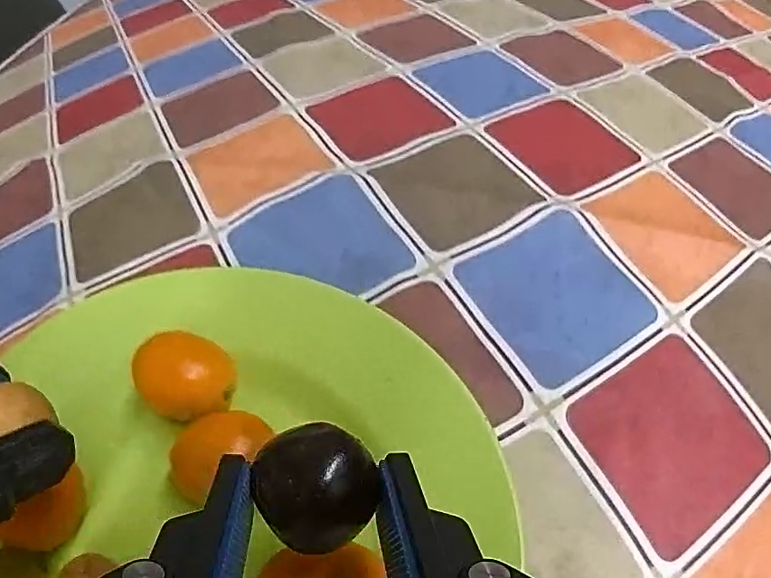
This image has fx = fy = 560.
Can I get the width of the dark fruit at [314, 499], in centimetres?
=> 3 centimeters
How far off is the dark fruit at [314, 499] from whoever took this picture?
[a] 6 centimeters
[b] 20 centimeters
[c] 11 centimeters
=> c
